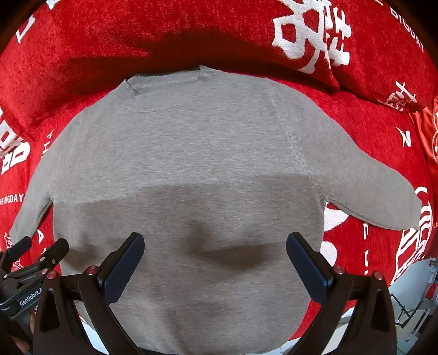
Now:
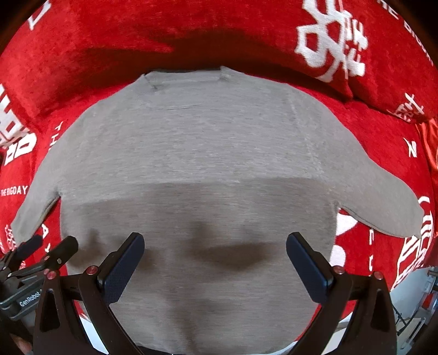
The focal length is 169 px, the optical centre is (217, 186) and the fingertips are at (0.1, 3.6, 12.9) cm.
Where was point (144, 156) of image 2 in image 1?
[126, 159]
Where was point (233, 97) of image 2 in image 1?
[211, 96]
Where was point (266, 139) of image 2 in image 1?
[245, 135]
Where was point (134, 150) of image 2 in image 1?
[116, 153]
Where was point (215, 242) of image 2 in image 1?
[198, 241]
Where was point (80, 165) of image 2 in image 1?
[69, 171]
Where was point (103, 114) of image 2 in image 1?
[88, 120]
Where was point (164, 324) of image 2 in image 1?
[152, 323]
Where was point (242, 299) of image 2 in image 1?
[232, 299]
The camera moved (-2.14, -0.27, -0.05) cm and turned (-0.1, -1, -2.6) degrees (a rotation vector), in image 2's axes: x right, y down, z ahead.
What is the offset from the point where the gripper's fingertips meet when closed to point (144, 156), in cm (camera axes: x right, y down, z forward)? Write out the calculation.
In image 1: (126, 159)
Lens distortion: too large to triangulate
Depth by eye ≈ 20.0 cm
Right of the camera ≈ -9.3 cm
Down from the camera ≈ -3.8 cm
Offset = (right, down, depth) − fingertips = (-9.3, -3.8, 20.0) − (0.1, 3.6, 12.9) = (-9.4, -7.4, 7.1) cm
Would closing now pinch that exact spot? no
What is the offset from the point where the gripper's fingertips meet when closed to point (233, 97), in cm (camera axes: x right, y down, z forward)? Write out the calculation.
In image 1: (211, 96)
Lens distortion: too large to triangulate
Depth by eye ≈ 21.5 cm
Right of the camera ≈ 2.3 cm
Down from the camera ≈ -12.7 cm
Offset = (right, down, depth) − fingertips = (2.3, -12.7, 21.5) − (0.1, 3.6, 12.9) = (2.2, -16.3, 8.6) cm
Would closing now pinch that exact spot? no
